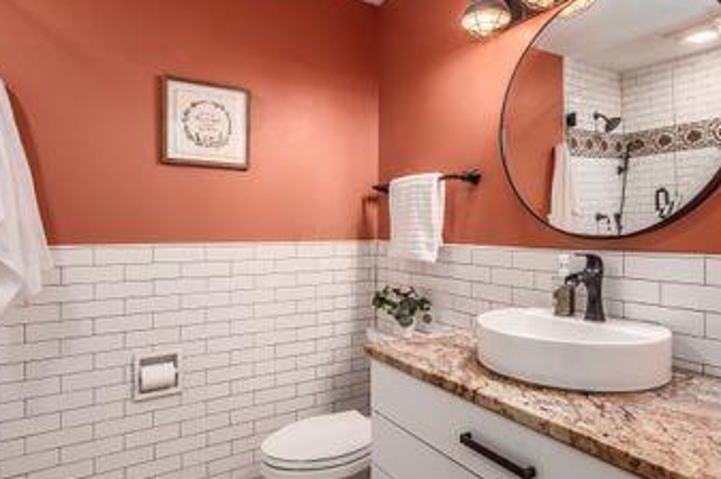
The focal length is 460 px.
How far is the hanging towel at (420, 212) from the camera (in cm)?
202.5
